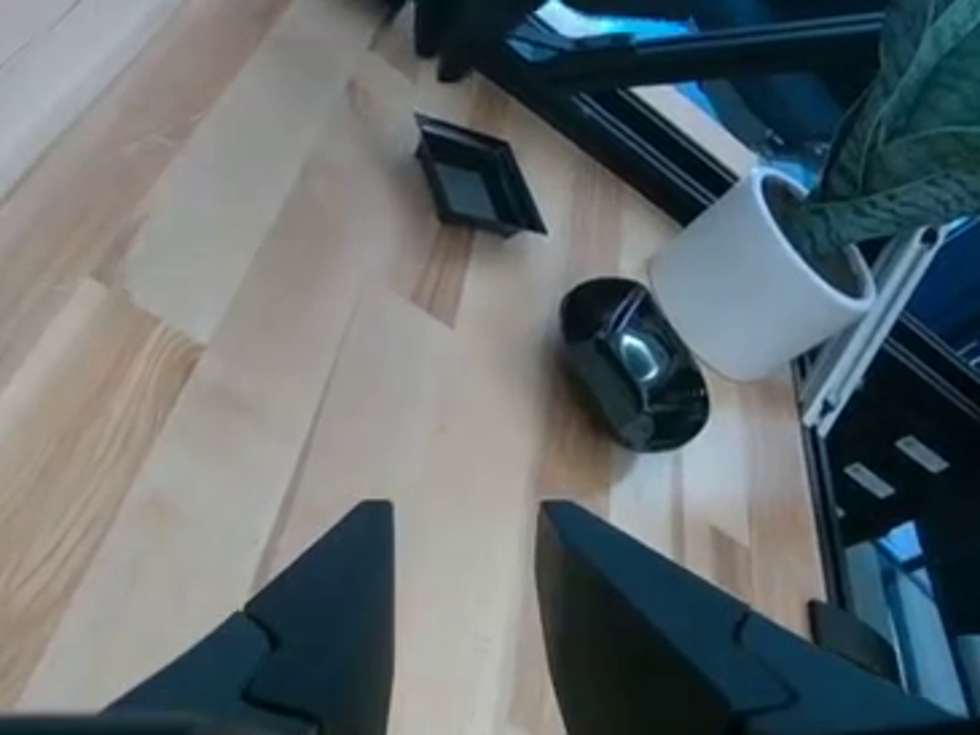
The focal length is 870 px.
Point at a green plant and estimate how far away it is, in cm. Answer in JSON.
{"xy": [962, 135], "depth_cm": 37.6}
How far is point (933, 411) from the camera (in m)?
0.61
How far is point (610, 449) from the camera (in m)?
0.39
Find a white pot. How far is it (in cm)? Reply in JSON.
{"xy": [747, 301], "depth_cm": 45.0}
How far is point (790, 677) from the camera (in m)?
0.06
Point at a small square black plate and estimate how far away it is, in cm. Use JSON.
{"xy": [479, 186], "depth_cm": 43.0}
